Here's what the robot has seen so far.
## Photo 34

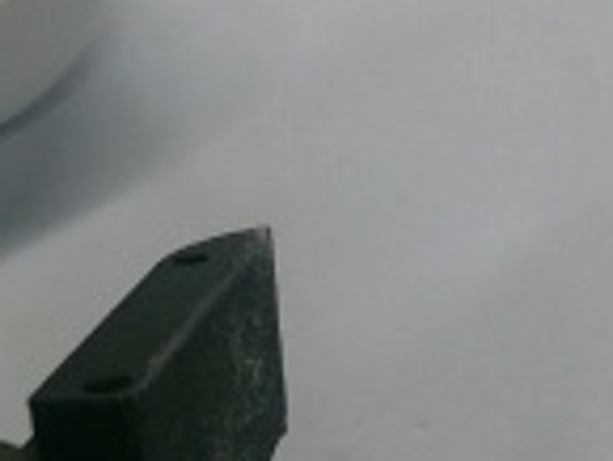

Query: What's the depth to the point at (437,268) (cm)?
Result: 18.7 cm from the camera.
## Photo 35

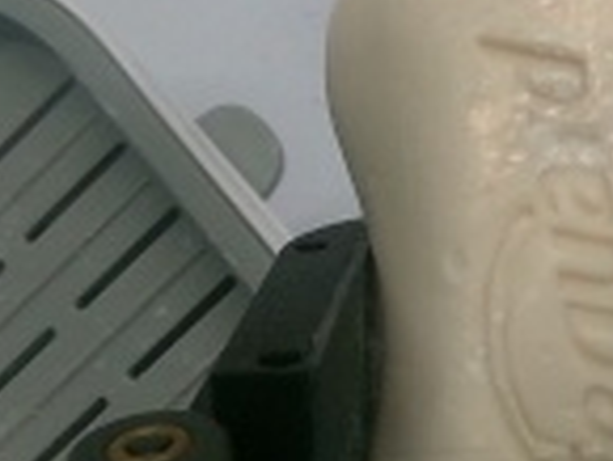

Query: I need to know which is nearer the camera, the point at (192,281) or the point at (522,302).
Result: the point at (522,302)
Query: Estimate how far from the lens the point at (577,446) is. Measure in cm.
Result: 7.5 cm.
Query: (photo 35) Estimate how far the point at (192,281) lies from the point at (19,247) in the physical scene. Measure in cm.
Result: Best guess: 3.5 cm.
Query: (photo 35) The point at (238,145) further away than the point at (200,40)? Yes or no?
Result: No
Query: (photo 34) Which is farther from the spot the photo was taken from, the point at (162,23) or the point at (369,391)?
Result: The point at (162,23) is deeper.
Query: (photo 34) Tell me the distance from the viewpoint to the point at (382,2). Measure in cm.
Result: Roughly 22.4 cm from the viewpoint.
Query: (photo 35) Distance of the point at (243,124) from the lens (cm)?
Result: 16.7 cm.
